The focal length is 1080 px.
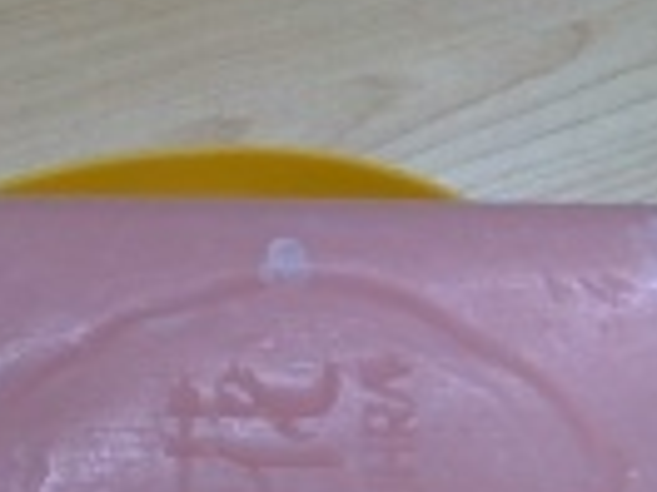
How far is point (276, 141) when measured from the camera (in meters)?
0.228

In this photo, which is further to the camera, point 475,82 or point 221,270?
point 475,82

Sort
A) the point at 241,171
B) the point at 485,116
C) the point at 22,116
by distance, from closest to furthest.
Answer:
the point at 241,171
the point at 22,116
the point at 485,116

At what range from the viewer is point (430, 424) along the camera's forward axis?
0.258 feet

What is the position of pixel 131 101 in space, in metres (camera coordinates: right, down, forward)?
(-0.041, -0.030, 0.225)

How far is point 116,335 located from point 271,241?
0.046 ft

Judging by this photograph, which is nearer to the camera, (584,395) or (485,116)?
(584,395)

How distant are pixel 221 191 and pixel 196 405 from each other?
8.2 cm

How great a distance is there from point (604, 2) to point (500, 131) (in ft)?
0.152

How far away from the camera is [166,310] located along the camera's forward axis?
7.9cm

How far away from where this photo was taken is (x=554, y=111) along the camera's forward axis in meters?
0.247

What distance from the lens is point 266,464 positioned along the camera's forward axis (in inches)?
2.96

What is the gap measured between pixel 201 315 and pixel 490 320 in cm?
2.2

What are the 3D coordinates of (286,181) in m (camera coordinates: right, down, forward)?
(-0.007, -0.009, 0.160)

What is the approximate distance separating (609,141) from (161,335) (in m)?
0.184

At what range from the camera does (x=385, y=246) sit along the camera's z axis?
85mm

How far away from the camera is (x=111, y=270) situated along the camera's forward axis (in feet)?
0.264

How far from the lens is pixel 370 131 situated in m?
0.234

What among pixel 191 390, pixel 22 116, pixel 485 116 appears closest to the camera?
pixel 191 390

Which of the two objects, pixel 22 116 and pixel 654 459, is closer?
pixel 654 459

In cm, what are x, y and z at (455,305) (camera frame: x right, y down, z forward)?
(0.9, 0.5, 8.3)

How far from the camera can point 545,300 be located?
8.5cm

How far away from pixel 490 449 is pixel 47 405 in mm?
32
